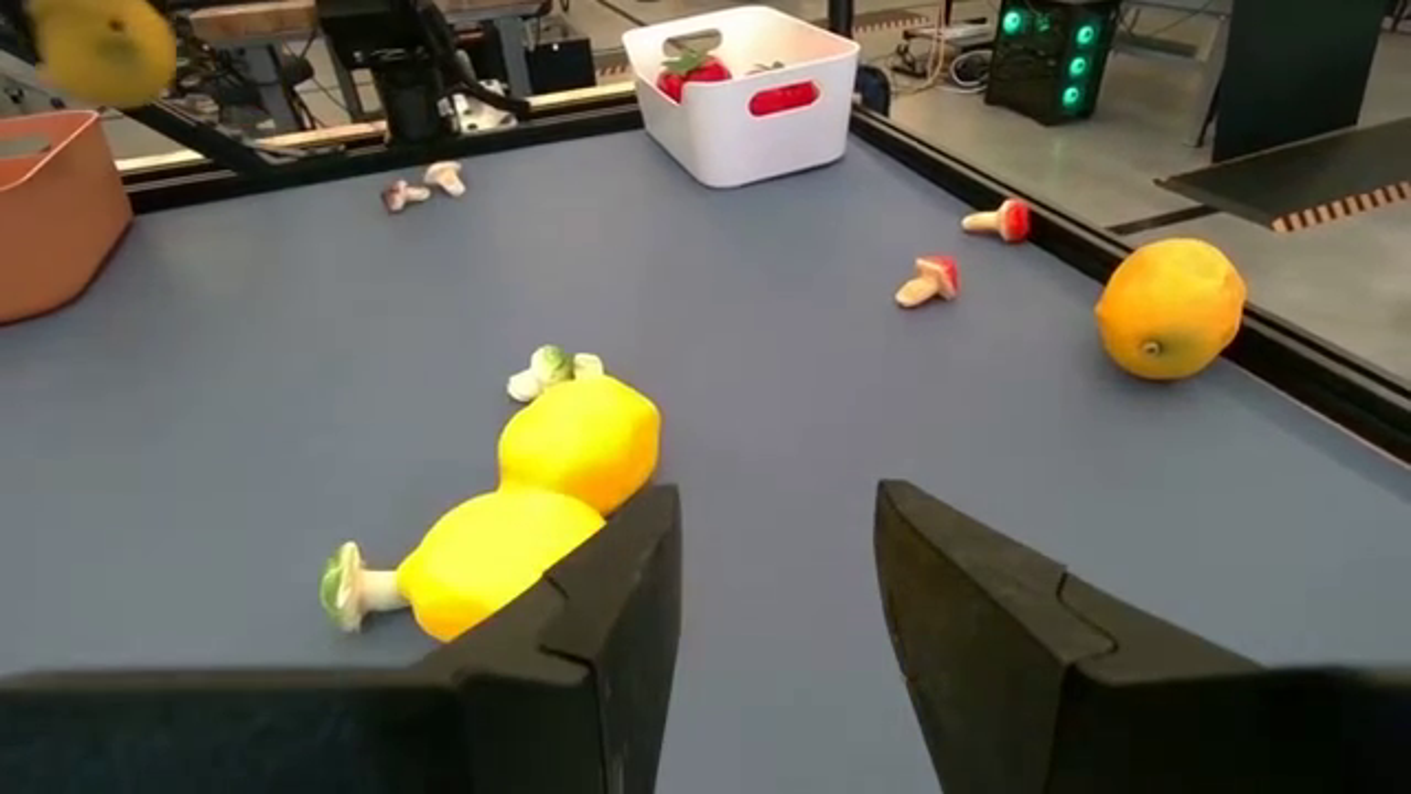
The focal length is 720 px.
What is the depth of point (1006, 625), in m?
0.067
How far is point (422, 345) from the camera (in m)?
0.396
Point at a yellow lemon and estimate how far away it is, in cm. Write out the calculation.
Position in the image: (1169, 309)
Edge pixels: (1116, 362), (1222, 256)
Size in the image = √((1222 - 1116)² + (362 - 256)²) = 150 px
Real size ≈ 6.1 cm
Depth = focal length × real size / size in the image = 720 × 6.1 / 150 = 29.3 cm
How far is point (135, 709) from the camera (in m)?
0.035
